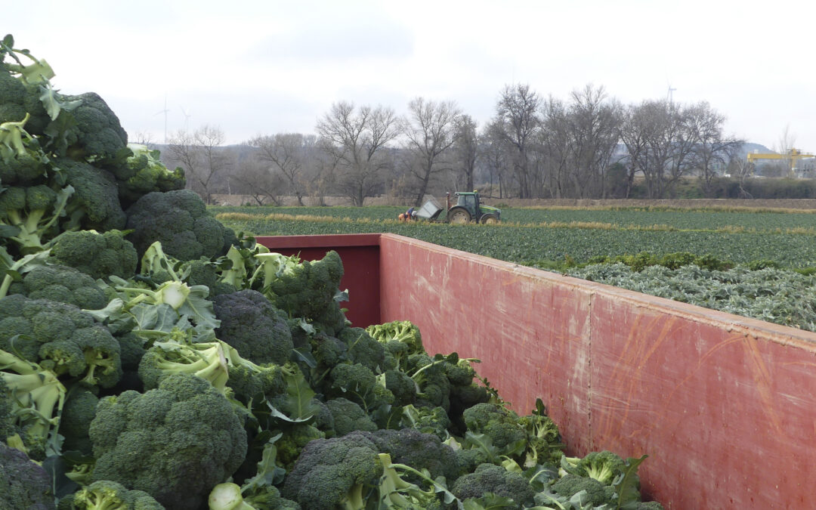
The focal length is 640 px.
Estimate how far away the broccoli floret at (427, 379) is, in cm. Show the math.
Edges: (426, 354), (435, 406)
Real span ~ 32.6 cm
Span in pixels = sqrt((435 - 426)**2 + (406 - 354)**2) = 53 px
Depth = focal length * real span / span in pixels = 640 * 32.6 / 53 = 393.7 cm
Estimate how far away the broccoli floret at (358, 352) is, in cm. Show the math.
Edges: (340, 331), (382, 366)
Real span ~ 31.7 cm
Span in pixels = sqrt((382 - 340)**2 + (366 - 331)**2) = 55 px
Depth = focal length * real span / span in pixels = 640 * 31.7 / 55 = 368.9 cm
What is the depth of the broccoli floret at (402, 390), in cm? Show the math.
Edges: (396, 369), (396, 405)
Real span ~ 20.2 cm
Span in pixels = 405 - 369 = 36 px
Depth = focal length * real span / span in pixels = 640 * 20.2 / 36 = 359.1 cm
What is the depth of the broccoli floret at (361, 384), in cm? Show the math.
Edges: (330, 374), (393, 399)
Real span ~ 35.1 cm
Span in pixels = sqrt((393 - 330)**2 + (399 - 374)**2) = 68 px
Depth = focal length * real span / span in pixels = 640 * 35.1 / 68 = 330.4 cm
